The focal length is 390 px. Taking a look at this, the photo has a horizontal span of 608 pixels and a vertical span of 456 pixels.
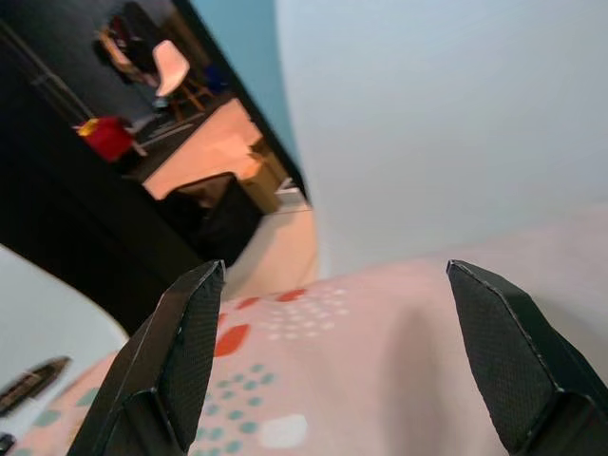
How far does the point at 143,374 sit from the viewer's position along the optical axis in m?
0.068

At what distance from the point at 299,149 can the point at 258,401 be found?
0.861 ft

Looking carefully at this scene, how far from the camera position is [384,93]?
33.1cm

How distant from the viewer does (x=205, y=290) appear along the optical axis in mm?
96

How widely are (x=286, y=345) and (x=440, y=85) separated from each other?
0.231m

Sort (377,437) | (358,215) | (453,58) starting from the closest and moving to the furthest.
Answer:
(377,437)
(453,58)
(358,215)

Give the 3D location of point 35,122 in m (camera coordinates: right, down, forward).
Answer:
(-0.642, -0.243, 0.921)

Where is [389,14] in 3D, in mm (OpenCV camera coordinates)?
(69, -167, 306)

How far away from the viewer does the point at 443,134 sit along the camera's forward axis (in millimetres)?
318

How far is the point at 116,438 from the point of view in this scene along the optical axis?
0.201 feet

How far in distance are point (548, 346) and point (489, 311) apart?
0.055ft

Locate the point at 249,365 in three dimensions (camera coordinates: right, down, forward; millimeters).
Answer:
(-32, 85, 231)

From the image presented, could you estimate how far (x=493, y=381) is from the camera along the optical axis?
0.086m

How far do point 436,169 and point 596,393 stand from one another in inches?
11.29

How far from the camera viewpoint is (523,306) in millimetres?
81

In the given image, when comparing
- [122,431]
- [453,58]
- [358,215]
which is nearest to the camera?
[122,431]

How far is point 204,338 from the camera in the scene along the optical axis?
0.091 meters

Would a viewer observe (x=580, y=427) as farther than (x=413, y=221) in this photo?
No

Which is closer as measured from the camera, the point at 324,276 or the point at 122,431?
the point at 122,431

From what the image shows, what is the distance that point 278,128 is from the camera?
0.527 metres

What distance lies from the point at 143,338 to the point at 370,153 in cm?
31.2

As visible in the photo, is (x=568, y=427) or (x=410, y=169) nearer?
(x=568, y=427)
